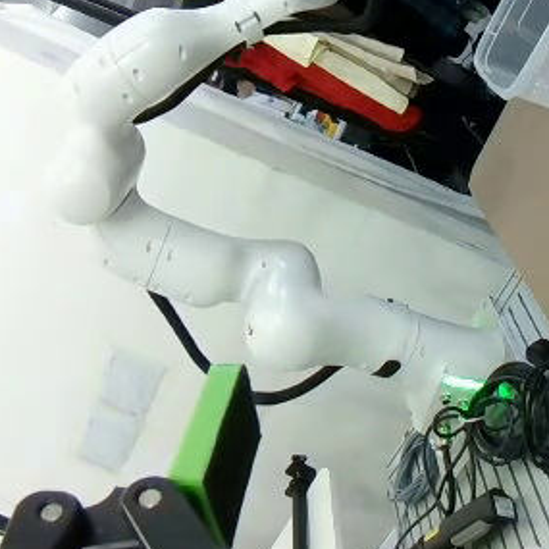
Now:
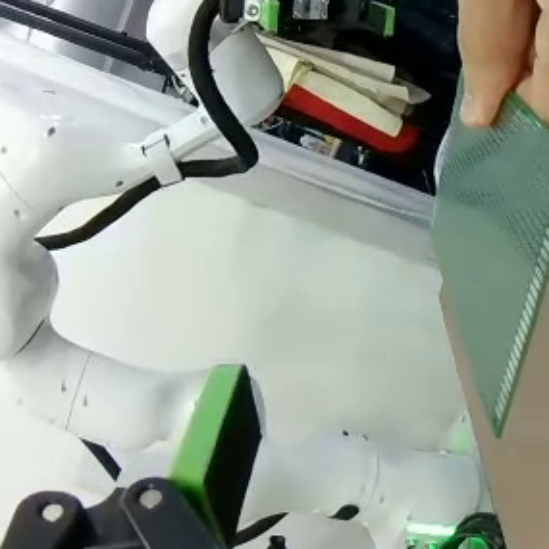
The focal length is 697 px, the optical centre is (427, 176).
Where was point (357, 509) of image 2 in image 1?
[399, 364]
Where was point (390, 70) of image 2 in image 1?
[399, 52]
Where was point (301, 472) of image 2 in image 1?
[354, 326]
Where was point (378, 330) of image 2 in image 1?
[381, 294]
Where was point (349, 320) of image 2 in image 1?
[355, 284]
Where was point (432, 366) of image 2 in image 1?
hidden
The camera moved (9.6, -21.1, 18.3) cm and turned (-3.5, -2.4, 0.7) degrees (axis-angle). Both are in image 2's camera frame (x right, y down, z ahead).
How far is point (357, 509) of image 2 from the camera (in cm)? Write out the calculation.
Match in image 1: (399, 364)
Lens distortion: too large to triangulate
Depth ≈ 81.8 cm
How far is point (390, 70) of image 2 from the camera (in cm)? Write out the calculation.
Match in image 1: (399, 52)
Lens distortion: small
Without the rotation = (399, 52) rotated by (3.5, 2.4, -0.7) degrees = (426, 8)
Disparity in y = 8 − 70 = -62 px
Pixels from centre = 8 − 176 = -168 px
Depth = (focal length × move down − pixels from centre × move ahead) ÷ disparity = (697 × (-21.1) − (-168) × 18.3) ÷ (-62) = (-14706.7 − (-3074.4)) ÷ (-62) = -11632.3 ÷ (-62) = 187.6 cm
